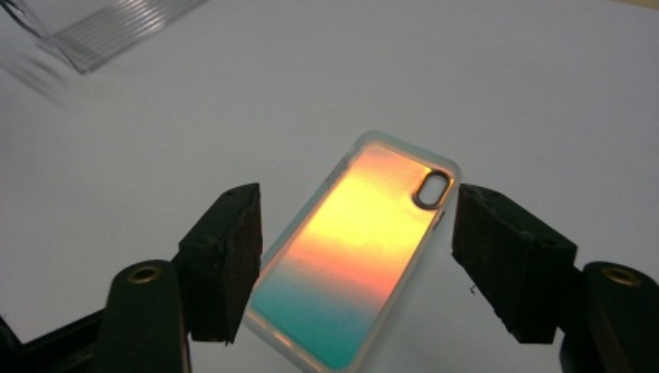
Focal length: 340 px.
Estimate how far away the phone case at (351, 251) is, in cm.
20.2
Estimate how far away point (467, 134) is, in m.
0.245
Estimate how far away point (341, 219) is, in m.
0.211
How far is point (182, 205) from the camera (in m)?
0.226
